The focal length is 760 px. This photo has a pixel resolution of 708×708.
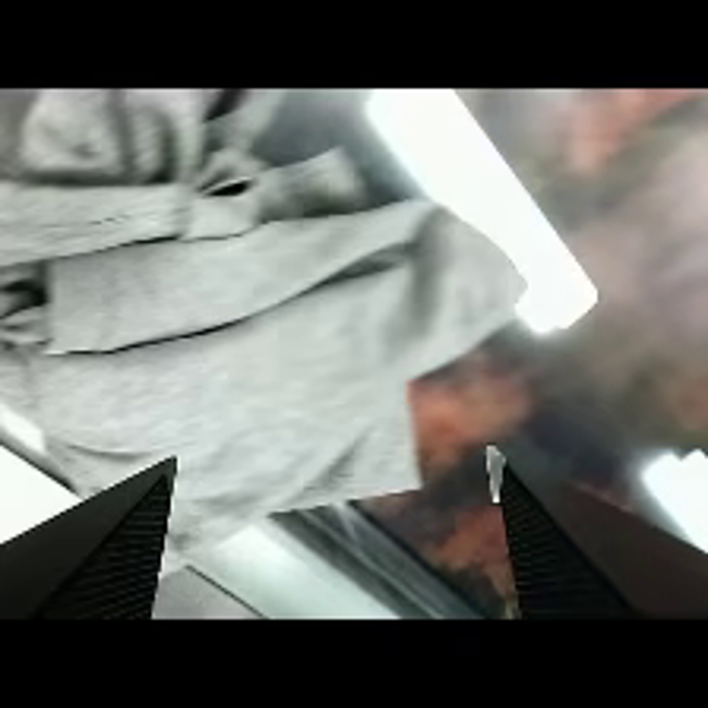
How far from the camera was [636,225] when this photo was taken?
13.25 inches

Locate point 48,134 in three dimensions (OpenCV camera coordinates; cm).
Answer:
(-8.4, -7.0, 22.7)

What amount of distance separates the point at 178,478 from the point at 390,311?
99 mm

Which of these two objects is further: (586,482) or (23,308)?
(586,482)

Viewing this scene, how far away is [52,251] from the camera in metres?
0.224

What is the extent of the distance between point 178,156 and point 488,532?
9.52 inches

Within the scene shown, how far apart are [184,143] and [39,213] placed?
5.6cm

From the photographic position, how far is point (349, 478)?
306mm

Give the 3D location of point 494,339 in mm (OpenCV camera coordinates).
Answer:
(74, -12, 340)

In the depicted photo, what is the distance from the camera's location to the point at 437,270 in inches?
11.51

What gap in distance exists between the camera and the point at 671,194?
335 mm

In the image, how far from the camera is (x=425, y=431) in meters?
0.349

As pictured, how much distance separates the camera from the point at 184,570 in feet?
1.121

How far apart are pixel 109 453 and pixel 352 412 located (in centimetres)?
8.9

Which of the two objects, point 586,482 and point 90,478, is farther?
point 586,482

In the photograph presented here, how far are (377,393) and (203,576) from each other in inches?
5.11

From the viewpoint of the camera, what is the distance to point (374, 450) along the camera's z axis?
11.92 inches

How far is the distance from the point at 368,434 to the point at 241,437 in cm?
5.3

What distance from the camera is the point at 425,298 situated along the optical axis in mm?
289

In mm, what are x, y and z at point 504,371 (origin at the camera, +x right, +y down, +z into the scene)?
(80, 2, 348)
